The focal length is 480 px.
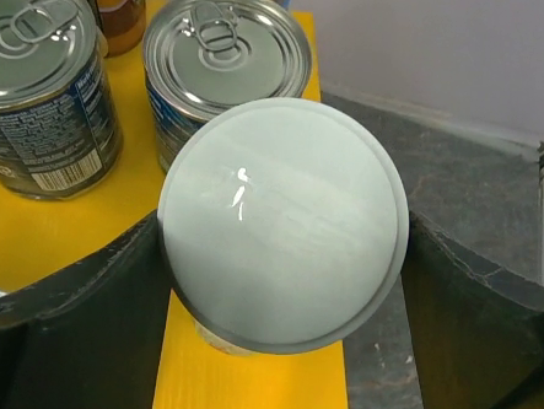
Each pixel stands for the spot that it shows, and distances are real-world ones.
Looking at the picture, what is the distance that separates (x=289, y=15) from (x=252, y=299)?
0.182 meters

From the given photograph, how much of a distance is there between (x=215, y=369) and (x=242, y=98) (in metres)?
0.158

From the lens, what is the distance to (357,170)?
0.396 feet

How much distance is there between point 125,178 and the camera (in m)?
0.323

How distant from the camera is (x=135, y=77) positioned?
35.2 cm

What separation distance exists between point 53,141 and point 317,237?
7.22 inches

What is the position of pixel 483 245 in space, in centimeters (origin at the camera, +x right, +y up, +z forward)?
(32.8, -6.3, 73.3)

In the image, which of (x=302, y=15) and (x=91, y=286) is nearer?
(x=91, y=286)

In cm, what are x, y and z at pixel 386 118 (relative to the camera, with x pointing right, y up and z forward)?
(19.3, 14.6, 79.6)

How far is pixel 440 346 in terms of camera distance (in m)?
0.107

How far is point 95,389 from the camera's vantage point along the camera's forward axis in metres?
0.088

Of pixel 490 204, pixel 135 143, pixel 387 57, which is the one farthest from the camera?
pixel 490 204

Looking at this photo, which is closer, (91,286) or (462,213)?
(91,286)

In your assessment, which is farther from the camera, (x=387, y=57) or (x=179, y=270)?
(x=387, y=57)

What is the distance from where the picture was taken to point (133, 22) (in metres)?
0.339

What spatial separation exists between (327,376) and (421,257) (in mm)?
196

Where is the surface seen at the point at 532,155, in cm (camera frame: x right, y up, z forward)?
(45.7, 8.6, 81.3)

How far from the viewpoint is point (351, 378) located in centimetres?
63.4

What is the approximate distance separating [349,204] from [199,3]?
17.9 centimetres

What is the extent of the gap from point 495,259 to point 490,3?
14.86 inches

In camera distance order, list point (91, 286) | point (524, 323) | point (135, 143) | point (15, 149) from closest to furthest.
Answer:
point (524, 323) < point (91, 286) < point (15, 149) < point (135, 143)

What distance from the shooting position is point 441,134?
2.623 ft

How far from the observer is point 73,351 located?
0.079m
